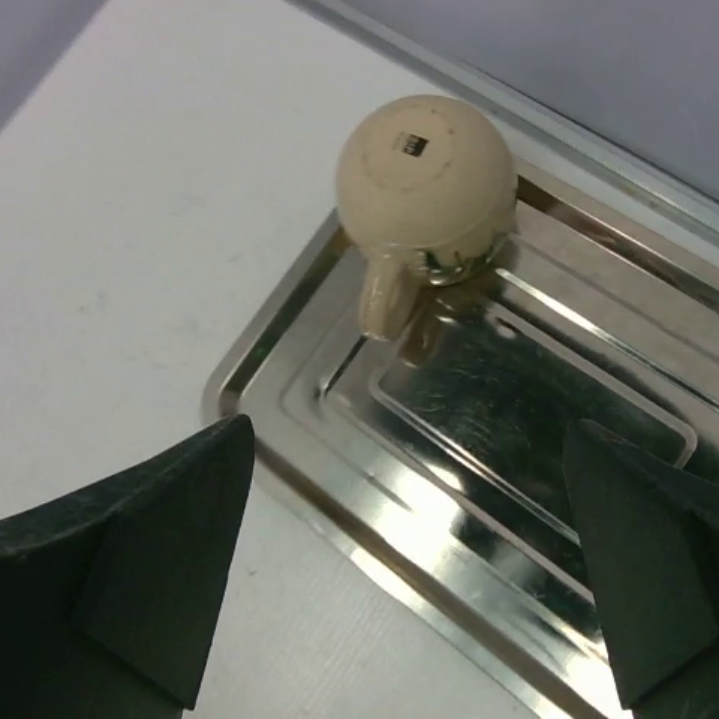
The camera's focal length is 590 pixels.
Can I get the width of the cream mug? The cream mug: about 3.6 inches.
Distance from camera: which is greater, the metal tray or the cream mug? The metal tray, I'd say.
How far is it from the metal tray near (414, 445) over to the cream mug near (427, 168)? That's roughly 6.3 inches.
